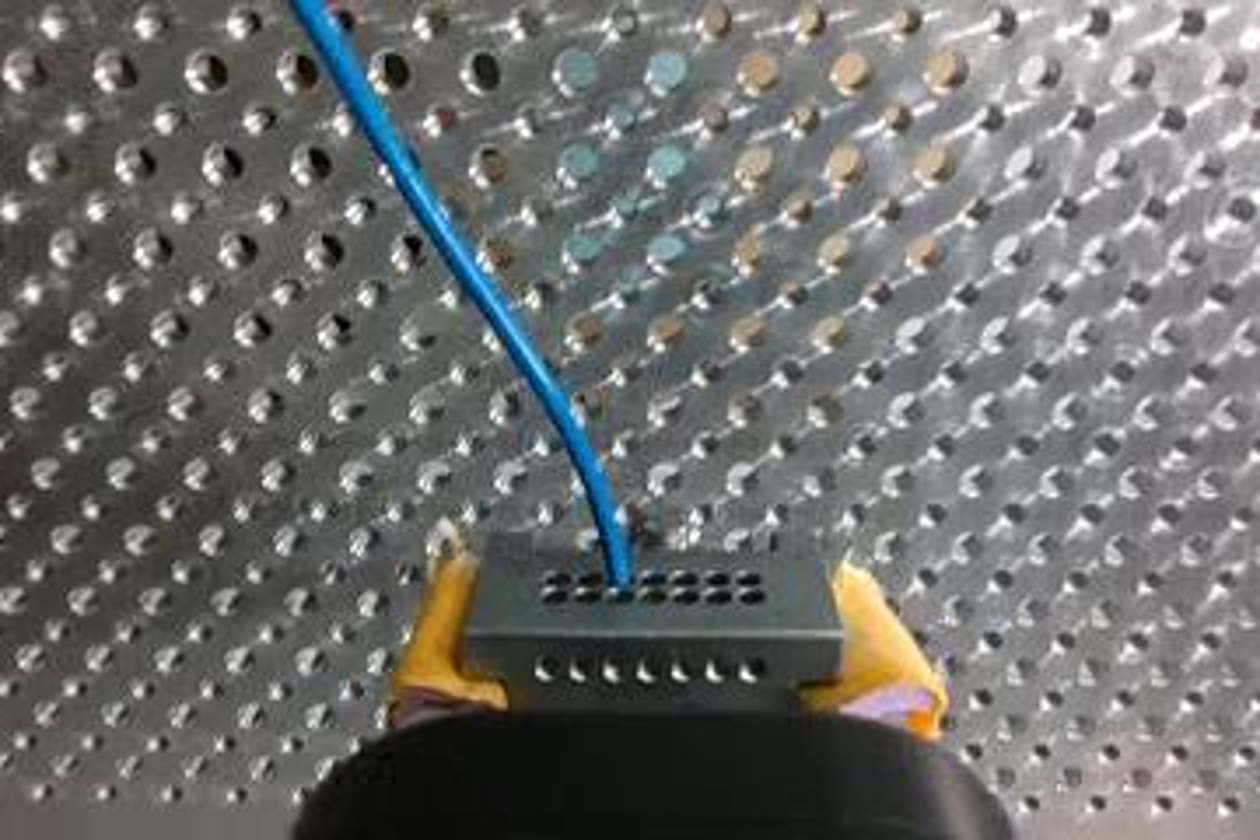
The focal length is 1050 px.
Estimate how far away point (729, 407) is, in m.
0.267
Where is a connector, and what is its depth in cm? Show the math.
Pixel: (652, 614)
Edge pixels: (467, 621), (841, 621)
Apparent size = 841 - 467 = 374 px
Actual size ≈ 4.0 cm
Depth = focal length × actual size / apparent size = 1050 × 4.0 / 374 = 11.2 cm
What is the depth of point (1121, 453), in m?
0.269
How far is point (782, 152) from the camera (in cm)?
23.8
